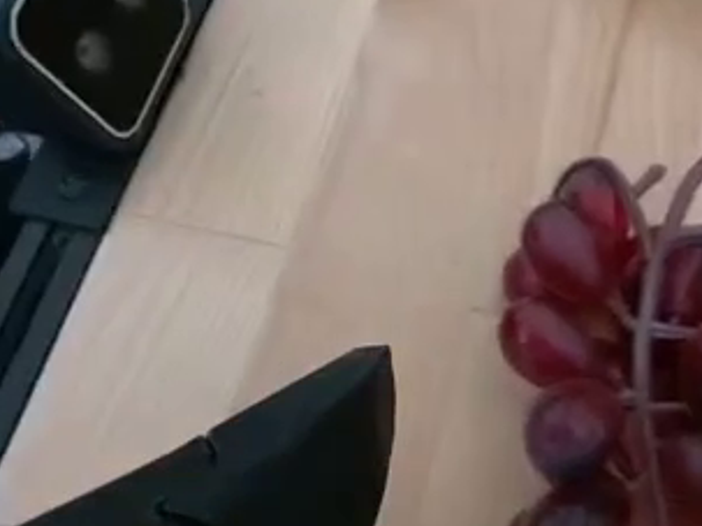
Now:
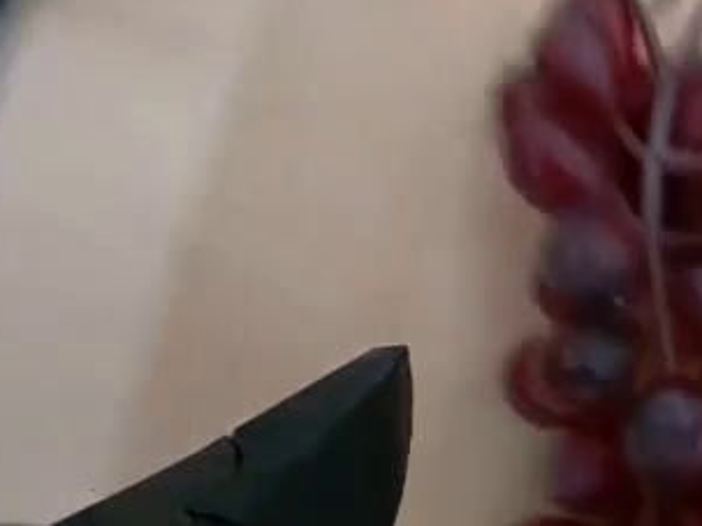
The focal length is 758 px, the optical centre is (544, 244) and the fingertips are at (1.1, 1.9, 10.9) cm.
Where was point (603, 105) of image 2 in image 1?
[588, 283]
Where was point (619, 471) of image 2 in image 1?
out of view
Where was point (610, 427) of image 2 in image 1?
out of view
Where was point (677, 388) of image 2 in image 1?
out of view
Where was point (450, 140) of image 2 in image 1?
[466, 320]
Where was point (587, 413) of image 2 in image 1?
out of view
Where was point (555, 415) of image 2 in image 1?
out of view
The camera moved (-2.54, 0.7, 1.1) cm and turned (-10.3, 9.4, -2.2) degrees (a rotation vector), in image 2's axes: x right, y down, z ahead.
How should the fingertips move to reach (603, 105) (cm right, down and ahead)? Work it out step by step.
In image 1: (588, 283)
Lens distortion: small
Without the rotation = (588, 283) rotated by (10.3, -9.4, 2.2) degrees = (464, 145)
Parallax in x = 464 - 603 = -139 px
Pixels from centre = 464 - 544 = -80 px
Depth = (focal length * move right - pixels from centre * move ahead) / parallax = (758 * (-2.54) - (-80) * 1.1) / (-139) = (-1925.32 - (-88)) / (-139) = -1837.32 / (-139) = 13.2 cm
Right of the camera = (x - centre x) * depth / focal length = (603 - 544) * 13.2 / 758 = 1.0 cm
Down from the camera = (y - centre y) * depth / focal length = (105 - 244) * 13.2 / 758 = -2.4 cm
From the fingertips = (right, down, depth) - fingertips = (1.0, -2.4, 13.2) - (1.1, 1.9, 10.9) = (-0.1, -4.3, 2.3) cm
Between the fingers? no
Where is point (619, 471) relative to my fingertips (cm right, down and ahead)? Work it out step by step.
In image 1: out of view, so can't triangulate
Depth ≈ 12.2 cm
Right of the camera = (x - centre x) * depth / focal length = (619 - 544) * 12.2 / 758 = 1.2 cm
Down from the camera = (y - centre y) * depth / focal length = (471 - 244) * 12.2 / 758 = 3.7 cm
From the fingertips = (right, down, depth) - fingertips = (1.2, 3.7, 12.2) - (1.1, 1.9, 10.9) = (0.1, 1.8, 1.3) cm
Between the fingers? no
